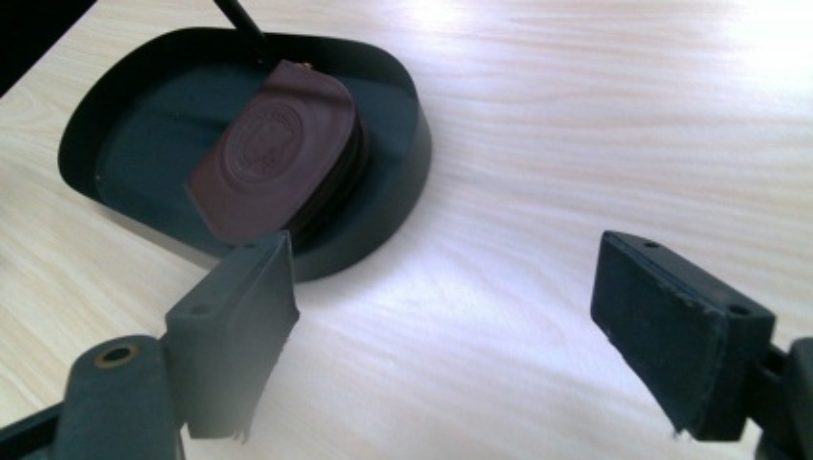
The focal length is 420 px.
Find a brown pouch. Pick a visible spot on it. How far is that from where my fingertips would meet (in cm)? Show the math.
Where the fingertips would meet: at (438, 254), depth ≈ 11.2 cm
Brown pouch: at (278, 171), depth ≈ 22.0 cm
Forward = object depth - fingertip depth = 22.0 - 11.2 = 10.8 cm
Right of the fingertips ≈ -7.6 cm
Down from the fingertips ≈ -3.7 cm
Total distance = √(forward² + right² + down²) = √(10.8² + (-7.6)² + (-3.7)²) = 13.7 cm
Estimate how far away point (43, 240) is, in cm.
31.0
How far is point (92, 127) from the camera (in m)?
0.332
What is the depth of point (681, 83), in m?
0.211
